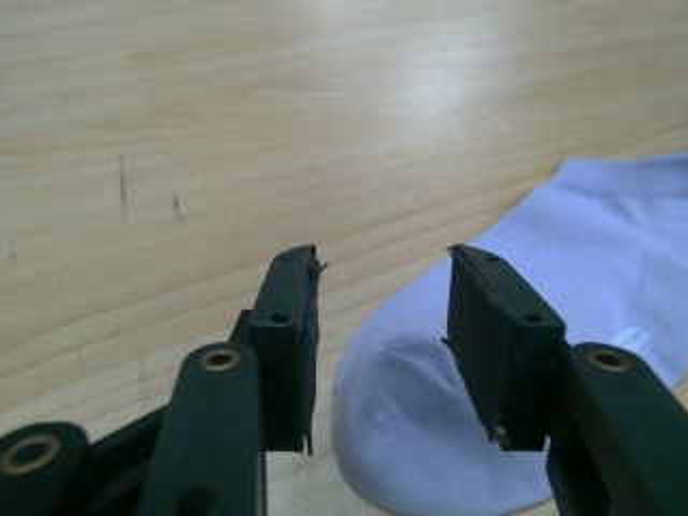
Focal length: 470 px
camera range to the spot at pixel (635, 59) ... 266 mm
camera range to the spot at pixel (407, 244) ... 185 mm
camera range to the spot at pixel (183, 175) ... 203 mm
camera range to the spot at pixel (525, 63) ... 260 mm
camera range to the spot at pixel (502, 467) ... 130 mm
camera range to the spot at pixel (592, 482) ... 64 mm
